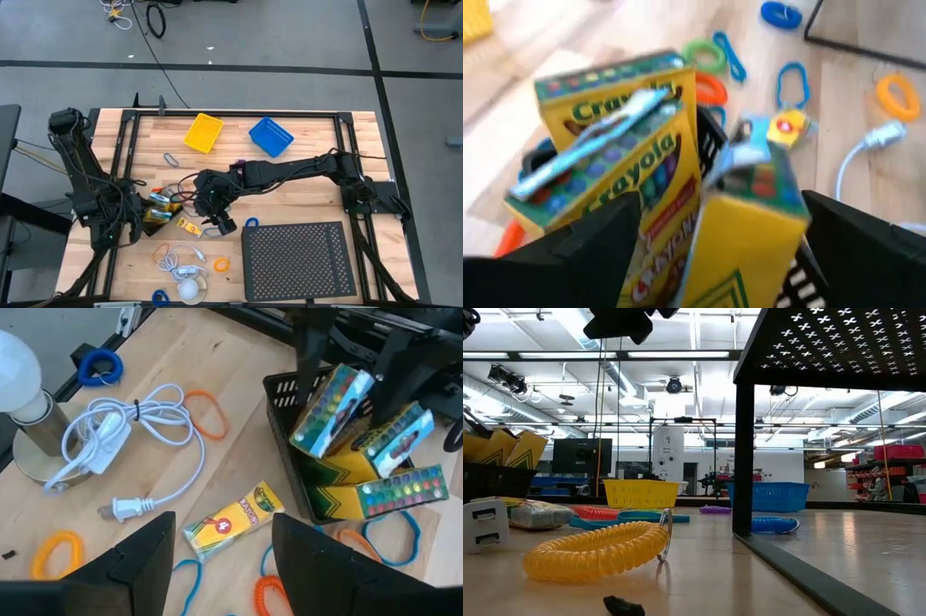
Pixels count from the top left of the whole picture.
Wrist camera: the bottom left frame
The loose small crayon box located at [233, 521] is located 171 millimeters from the end effector's fingertips.
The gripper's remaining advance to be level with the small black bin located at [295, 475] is 155 millimeters.
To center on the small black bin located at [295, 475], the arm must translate right.
